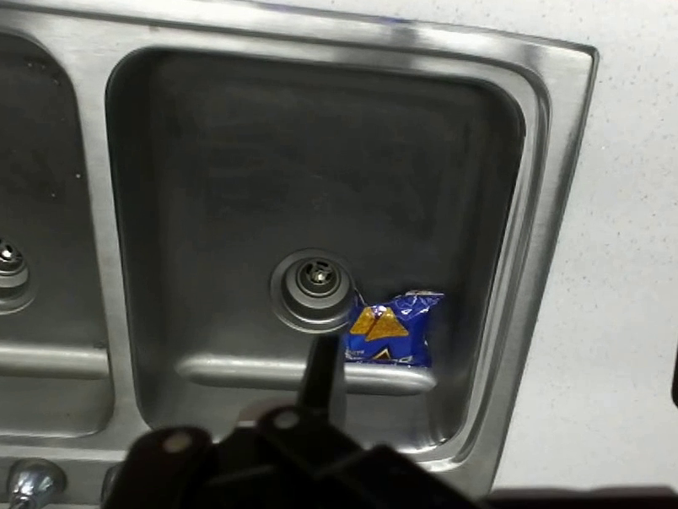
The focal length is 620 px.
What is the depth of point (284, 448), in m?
0.106
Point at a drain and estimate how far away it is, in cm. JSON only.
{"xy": [312, 290], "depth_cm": 79.0}
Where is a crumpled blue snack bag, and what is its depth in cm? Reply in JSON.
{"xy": [401, 340], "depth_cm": 71.2}
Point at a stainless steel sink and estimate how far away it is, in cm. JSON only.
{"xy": [91, 106], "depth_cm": 50.7}
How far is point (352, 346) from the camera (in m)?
0.708
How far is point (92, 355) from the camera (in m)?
0.743
